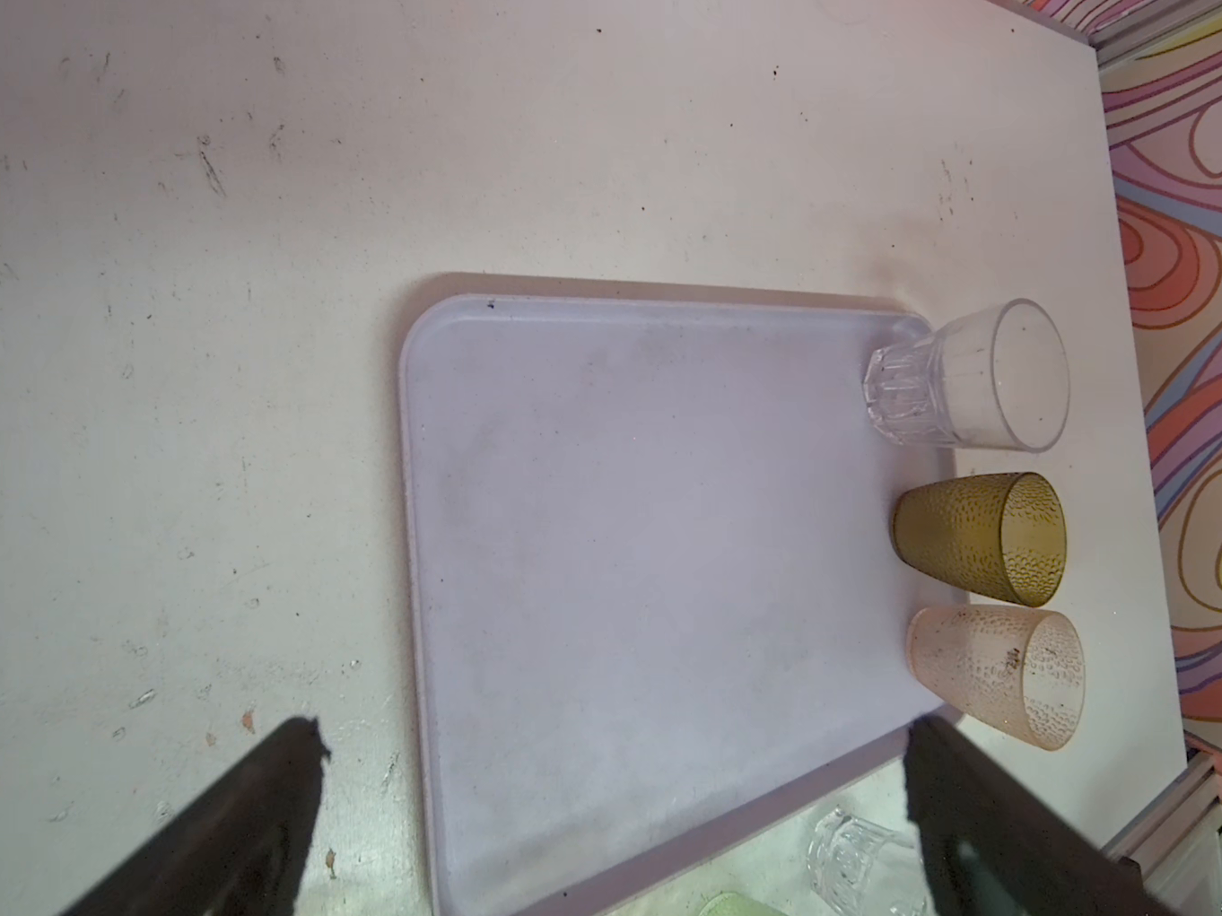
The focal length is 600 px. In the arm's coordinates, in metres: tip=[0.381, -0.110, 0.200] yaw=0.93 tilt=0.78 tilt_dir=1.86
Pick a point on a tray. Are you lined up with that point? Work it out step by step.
Tray: at (664, 593)
Where the gripper would land if lowered vertically: (389, 597)
Offset right in the image ≈ 0.138 m
Offset up in the image ≈ -0.009 m
Image right, in the arm's axes = (cos(yaw), sin(yaw)) = (cos(0.93), sin(0.93)) = (0.598, 0.802)
Image up, in the arm's axes = (-sin(yaw), cos(yaw)) = (-0.802, 0.598)
Move = offset right × image right + offset up × image up = 0.138 × (0.598, 0.802) + (-0.009) × (-0.802, 0.598) = (0.090, 0.105) m
New position = tip + move = (0.381, -0.110) + (0.090, 0.105) = (0.471, -0.005) m
Distance to move = √(0.090² + 0.105²) = 0.138 m
Lined up (within 0.02 m)? 0.138 ≥ 0.02, so no
